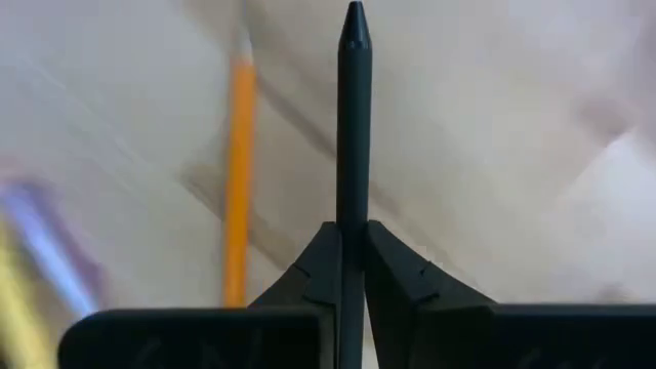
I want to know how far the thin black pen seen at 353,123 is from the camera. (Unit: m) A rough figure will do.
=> 0.10
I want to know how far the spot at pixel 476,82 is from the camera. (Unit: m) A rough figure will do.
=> 0.13
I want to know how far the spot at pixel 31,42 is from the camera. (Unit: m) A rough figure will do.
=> 0.12
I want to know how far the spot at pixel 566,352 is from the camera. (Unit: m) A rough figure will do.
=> 0.04
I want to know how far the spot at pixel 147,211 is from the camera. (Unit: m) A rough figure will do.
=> 0.13
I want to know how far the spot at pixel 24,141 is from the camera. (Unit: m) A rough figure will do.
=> 0.12
